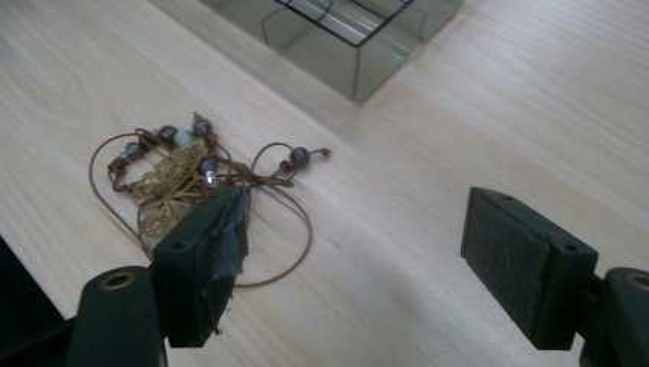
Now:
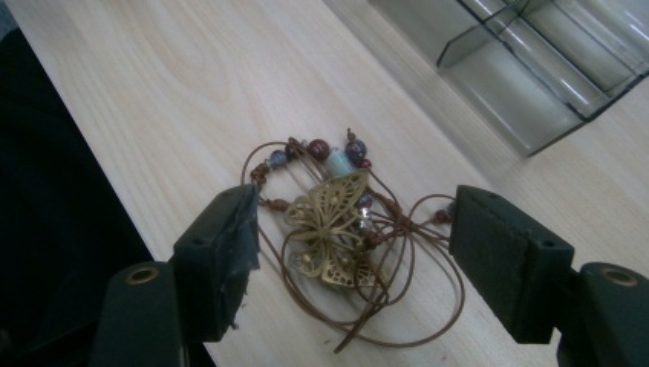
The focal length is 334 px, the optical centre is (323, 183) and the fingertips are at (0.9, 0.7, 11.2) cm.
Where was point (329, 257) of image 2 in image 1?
[176, 217]
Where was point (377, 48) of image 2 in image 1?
[223, 45]
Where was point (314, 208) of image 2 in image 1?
[161, 180]
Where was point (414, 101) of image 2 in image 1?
[258, 80]
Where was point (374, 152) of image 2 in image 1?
[222, 127]
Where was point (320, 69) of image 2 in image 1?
[173, 72]
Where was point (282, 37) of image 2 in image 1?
[137, 54]
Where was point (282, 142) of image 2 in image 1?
[130, 134]
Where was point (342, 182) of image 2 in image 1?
[183, 153]
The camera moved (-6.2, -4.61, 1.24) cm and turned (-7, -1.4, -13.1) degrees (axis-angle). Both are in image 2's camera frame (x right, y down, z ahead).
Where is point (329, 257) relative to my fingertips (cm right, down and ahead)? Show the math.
In image 1: (176, 217)
Lens distortion: small
With the camera's turn undone = (176, 217) rotated by (7, 1.4, 13.1) degrees = (186, 143)
Parallax in x = 186 - 329 = -143 px
Pixels from centre = 186 - 323 = -137 px
Depth = (focal length × move right - pixels from centre × move ahead) / parallax = (334 × (-6.2) - (-137) × 1.24) / (-143) = (-2070.8 - (-169.88)) / (-143) = -1900.92 / (-143) = 13.3 cm
Right of the camera = (x - centre x) × depth / focal length = (329 - 323) × 13.3 / 334 = 0.2 cm
Down from the camera = (y - centre y) × depth / focal length = (257 - 183) × 13.3 / 334 = 2.9 cm
From the fingertips = (right, down, depth) - fingertips = (0.2, 2.9, 13.3) - (0.9, 0.7, 11.2) = (-0.7, 2.2, 2.1) cm
Is that point where the fingertips would close? no
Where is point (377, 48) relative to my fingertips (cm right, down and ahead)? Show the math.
In image 1: (223, 45)
Lens distortion: small
With the camera's turn undone = (223, 45) rotated by (7, 1.4, 13.1) degrees = (266, -24)
Parallax in x = 266 - 377 = -111 px
Pixels from centre = 266 - 323 = -57 px
Depth = (focal length × move right - pixels from centre × move ahead) / parallax = (334 × (-6.2) - (-57) × 1.24) / (-111) = (-2070.8 - (-70.68)) / (-111) = -2000.12 / (-111) = 18.0 cm
Right of the camera = (x - centre x) × depth / focal length = (377 - 323) × 18.0 / 334 = 2.9 cm
Down from the camera = (y - centre y) × depth / focal length = (48 - 183) × 18.0 / 334 = -7.3 cm
From the fingertips = (right, down, depth) - fingertips = (2.9, -7.3, 18.0) - (0.9, 0.7, 11.2) = (2.0, -8.0, 6.8) cm
Is that point where the fingertips would close? no
